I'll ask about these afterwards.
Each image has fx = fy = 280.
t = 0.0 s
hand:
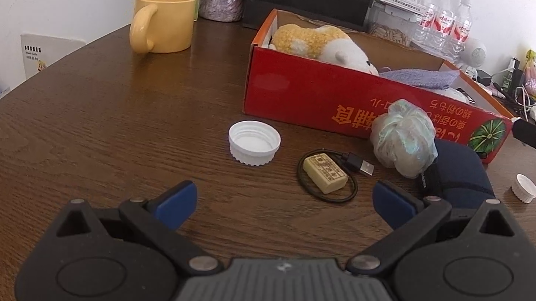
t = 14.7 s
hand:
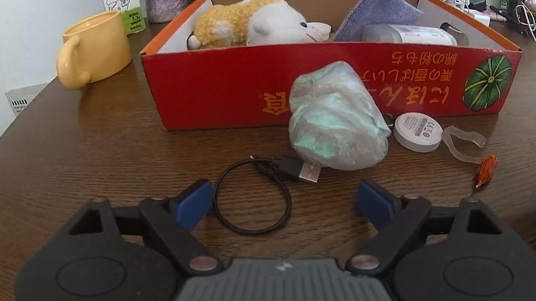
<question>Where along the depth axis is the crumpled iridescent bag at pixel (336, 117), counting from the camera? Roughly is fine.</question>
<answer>151 mm.</answer>
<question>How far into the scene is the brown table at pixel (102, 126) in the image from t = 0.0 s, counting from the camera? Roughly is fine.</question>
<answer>205 mm.</answer>
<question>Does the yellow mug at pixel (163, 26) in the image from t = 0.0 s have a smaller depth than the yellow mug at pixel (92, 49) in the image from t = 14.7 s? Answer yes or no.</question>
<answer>No.</answer>
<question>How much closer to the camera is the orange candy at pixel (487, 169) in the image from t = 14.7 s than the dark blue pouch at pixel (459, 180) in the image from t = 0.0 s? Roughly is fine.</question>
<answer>34 mm.</answer>
